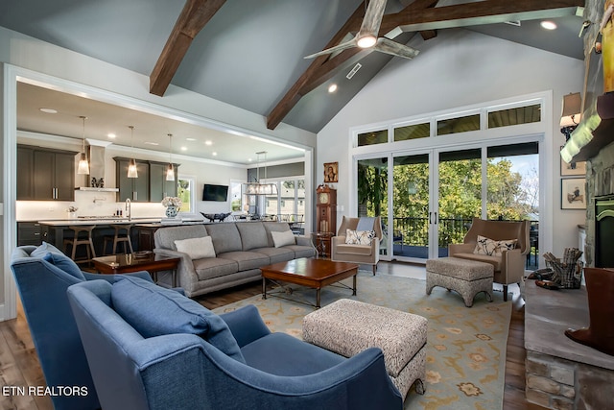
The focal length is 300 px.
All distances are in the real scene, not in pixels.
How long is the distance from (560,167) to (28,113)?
892 cm

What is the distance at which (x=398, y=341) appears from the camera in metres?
1.68

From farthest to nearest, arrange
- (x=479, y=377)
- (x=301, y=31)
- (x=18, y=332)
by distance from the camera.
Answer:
(x=301, y=31), (x=18, y=332), (x=479, y=377)

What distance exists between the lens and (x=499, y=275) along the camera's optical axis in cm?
376

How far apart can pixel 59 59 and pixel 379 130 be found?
538cm

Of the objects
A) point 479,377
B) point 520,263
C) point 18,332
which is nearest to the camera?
point 479,377

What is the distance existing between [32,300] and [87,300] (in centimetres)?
89

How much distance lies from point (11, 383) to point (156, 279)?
2.00 metres

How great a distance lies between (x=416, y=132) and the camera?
6.04 m

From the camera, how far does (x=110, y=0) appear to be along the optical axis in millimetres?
3125

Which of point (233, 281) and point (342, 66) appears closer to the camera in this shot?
point (233, 281)

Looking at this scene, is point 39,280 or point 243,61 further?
point 243,61

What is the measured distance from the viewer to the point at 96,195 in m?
7.54

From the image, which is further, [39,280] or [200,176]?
[200,176]

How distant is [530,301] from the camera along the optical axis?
2.42 meters

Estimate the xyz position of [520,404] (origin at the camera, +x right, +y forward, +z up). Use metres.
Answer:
(1.25, 1.76, -1.17)

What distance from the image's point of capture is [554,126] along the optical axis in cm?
461

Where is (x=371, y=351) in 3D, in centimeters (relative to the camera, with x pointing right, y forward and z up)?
(25, 117, -57)

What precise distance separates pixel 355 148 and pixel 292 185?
4211 mm

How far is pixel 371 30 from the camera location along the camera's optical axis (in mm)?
3137

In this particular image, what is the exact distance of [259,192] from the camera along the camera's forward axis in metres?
8.12

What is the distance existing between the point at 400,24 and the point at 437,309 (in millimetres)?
3957

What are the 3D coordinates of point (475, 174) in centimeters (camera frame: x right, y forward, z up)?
(302, 541, 55)
